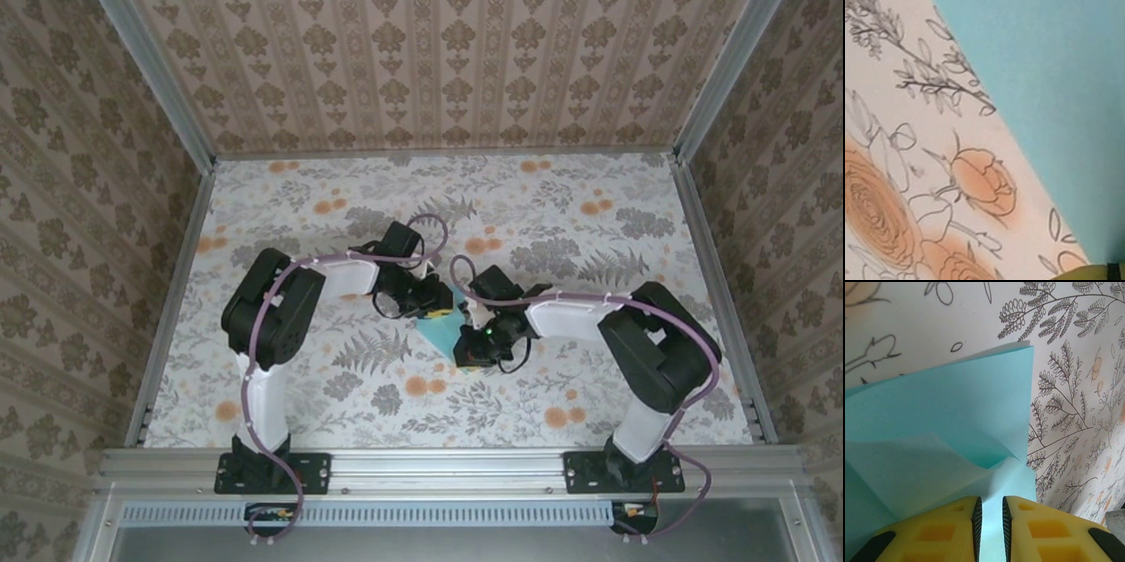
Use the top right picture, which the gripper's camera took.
the surface at (1115, 180) depth (from camera): 3.3 inches
the surface at (1122, 57) distance from viewpoint: 2.8 inches
depth order the surface at (870, 62) vs the surface at (1060, 219) - farther: The surface at (870, 62)
distance the surface at (877, 13) to the surface at (1115, 180): 2.5 inches
distance between the surface at (870, 62) and the surface at (884, 22): 0.5 inches
the surface at (982, 277) camera distance: 5.3 inches
Euclidean distance the surface at (1122, 57) to the surface at (982, 277): 3.2 inches
